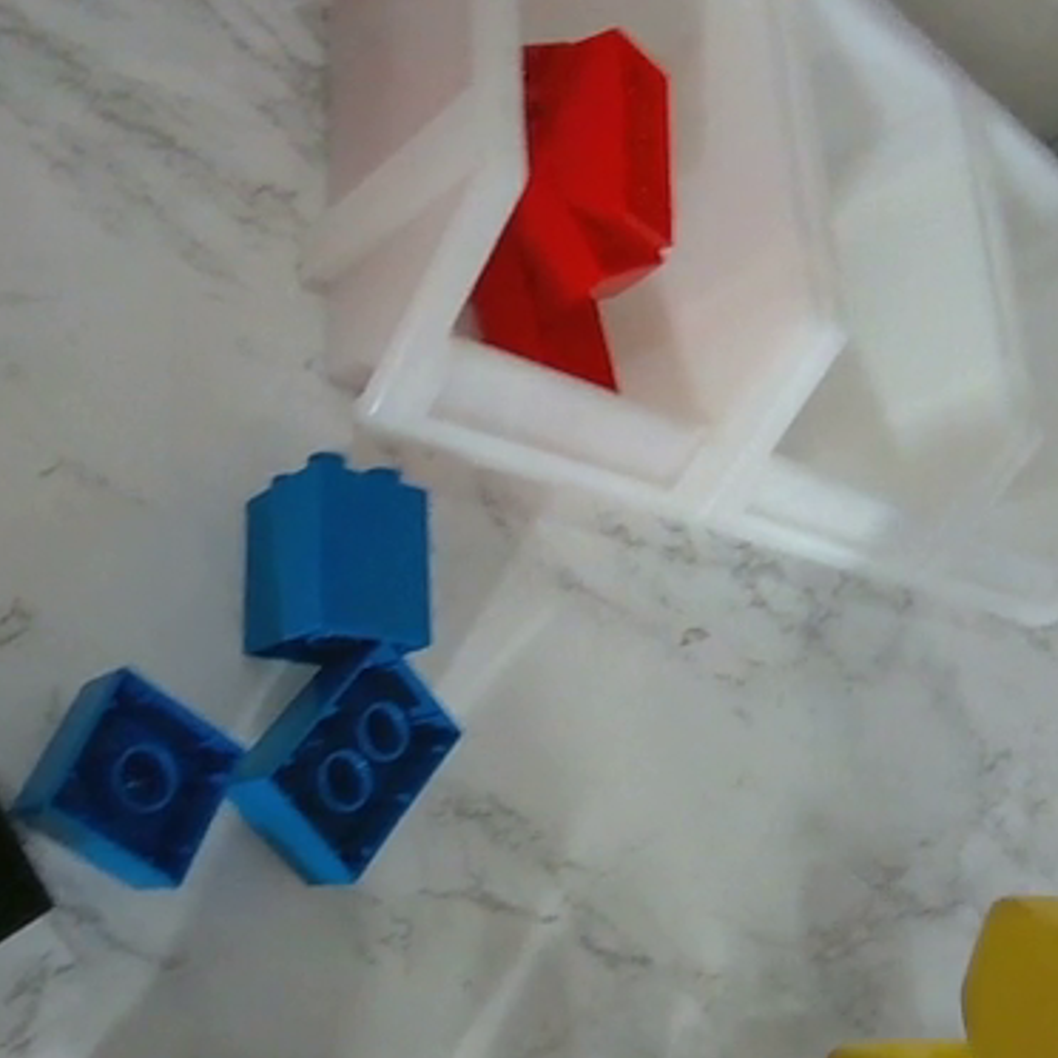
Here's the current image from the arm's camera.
Do you know how wide the blue brick located at <129, 777> is (centimetres)? 3.4 cm.
